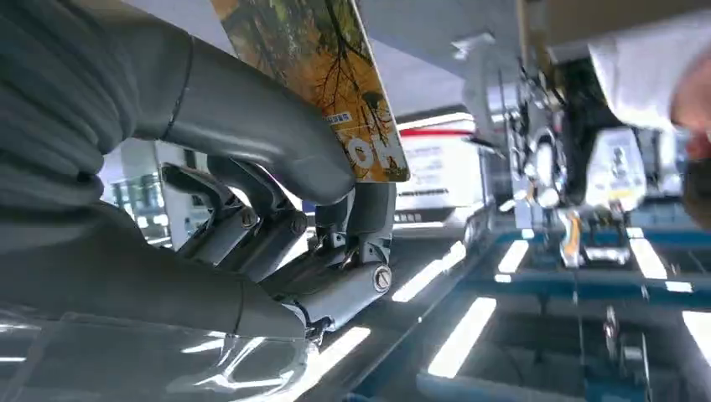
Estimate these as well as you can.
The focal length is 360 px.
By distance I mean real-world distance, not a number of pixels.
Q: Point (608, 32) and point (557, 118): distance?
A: 188 centimetres
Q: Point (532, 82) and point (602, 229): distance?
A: 86 centimetres
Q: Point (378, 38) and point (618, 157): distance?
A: 209 centimetres
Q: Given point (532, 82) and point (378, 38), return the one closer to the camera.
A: point (532, 82)
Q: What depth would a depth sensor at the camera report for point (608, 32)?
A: 19 centimetres
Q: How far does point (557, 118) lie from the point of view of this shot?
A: 182 centimetres
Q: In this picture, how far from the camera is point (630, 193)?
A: 169 centimetres
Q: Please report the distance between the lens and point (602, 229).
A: 190 centimetres
